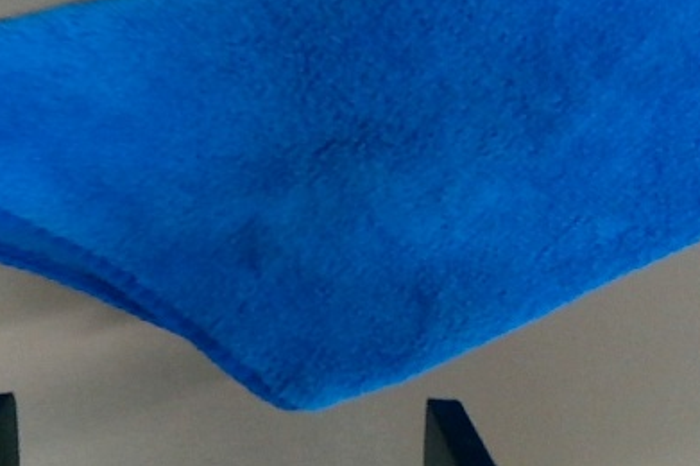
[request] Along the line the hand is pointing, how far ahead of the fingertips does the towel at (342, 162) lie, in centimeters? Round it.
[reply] 1
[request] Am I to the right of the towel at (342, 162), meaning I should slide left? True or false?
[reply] False.
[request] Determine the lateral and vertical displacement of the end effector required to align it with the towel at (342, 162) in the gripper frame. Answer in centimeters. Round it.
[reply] 3 right, 6 up
